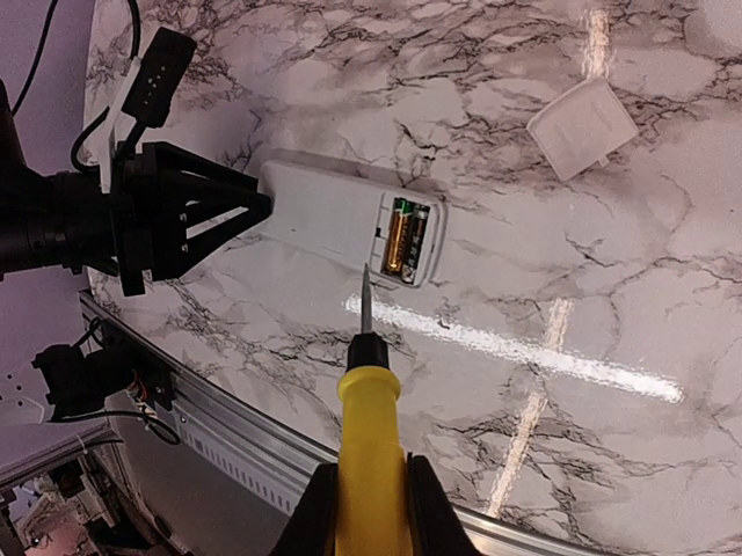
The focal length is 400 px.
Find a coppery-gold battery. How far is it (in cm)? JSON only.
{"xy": [402, 207], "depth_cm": 21.6}
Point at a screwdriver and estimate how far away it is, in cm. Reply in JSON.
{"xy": [372, 526], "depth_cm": 7.1}
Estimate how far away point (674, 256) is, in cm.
15.6
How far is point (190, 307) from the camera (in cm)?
37.7
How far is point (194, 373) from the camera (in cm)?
40.5
